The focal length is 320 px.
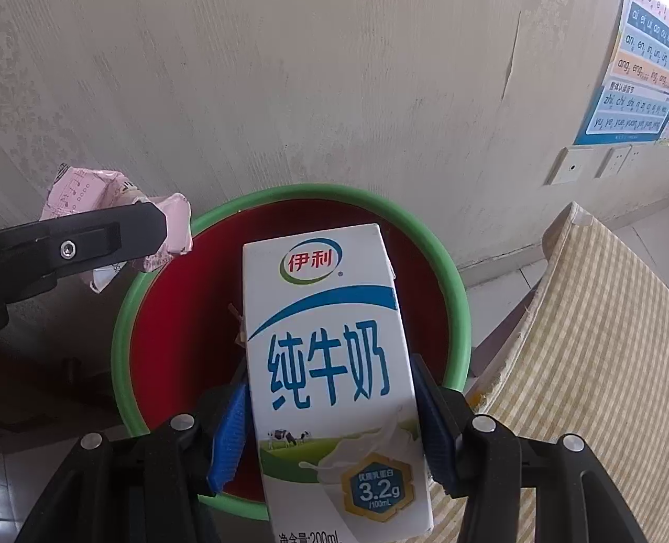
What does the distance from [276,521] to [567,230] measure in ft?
1.032

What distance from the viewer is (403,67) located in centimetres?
25.1

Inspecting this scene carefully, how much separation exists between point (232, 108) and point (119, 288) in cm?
30.9

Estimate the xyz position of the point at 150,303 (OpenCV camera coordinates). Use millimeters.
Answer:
(-146, 24, 225)

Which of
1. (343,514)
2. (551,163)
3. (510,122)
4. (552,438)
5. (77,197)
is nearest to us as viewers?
(343,514)

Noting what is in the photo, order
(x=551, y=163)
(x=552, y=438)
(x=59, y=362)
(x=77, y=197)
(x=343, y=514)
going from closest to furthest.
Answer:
(x=343, y=514)
(x=77, y=197)
(x=552, y=438)
(x=551, y=163)
(x=59, y=362)

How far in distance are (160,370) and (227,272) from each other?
116 mm

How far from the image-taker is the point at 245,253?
10.9 centimetres

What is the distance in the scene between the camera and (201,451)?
0.224 ft

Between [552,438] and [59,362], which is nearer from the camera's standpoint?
[552,438]

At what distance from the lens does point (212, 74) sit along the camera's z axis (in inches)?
8.29

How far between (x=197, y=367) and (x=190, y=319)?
0.164 feet

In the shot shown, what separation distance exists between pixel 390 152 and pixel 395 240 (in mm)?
157

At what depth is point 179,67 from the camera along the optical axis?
0.638 feet

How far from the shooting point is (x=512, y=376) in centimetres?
18.7

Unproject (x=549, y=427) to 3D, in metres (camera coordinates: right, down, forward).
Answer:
(0.149, 0.106, 0.166)

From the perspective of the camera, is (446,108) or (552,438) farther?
(446,108)

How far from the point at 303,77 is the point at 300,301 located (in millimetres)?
224

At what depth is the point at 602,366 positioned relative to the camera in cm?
17.8

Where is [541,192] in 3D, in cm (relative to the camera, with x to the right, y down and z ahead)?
(37.7, -14.6, 48.6)

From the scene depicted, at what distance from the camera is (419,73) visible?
258 mm

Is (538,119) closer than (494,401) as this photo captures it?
No

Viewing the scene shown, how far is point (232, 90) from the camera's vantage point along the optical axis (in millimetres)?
230
